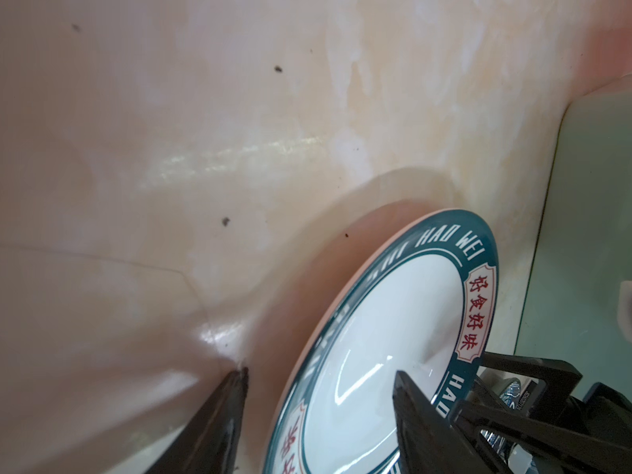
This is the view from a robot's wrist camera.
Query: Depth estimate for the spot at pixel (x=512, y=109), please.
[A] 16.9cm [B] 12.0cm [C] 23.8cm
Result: A
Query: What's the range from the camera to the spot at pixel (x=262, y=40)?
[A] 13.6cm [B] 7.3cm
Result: B
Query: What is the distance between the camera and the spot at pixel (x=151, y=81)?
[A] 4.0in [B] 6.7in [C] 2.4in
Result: C
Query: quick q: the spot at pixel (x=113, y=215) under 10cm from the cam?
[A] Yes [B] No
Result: A
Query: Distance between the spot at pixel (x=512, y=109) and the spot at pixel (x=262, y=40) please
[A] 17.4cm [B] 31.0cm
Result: A
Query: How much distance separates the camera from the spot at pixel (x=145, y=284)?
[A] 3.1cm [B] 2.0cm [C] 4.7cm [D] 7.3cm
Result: D
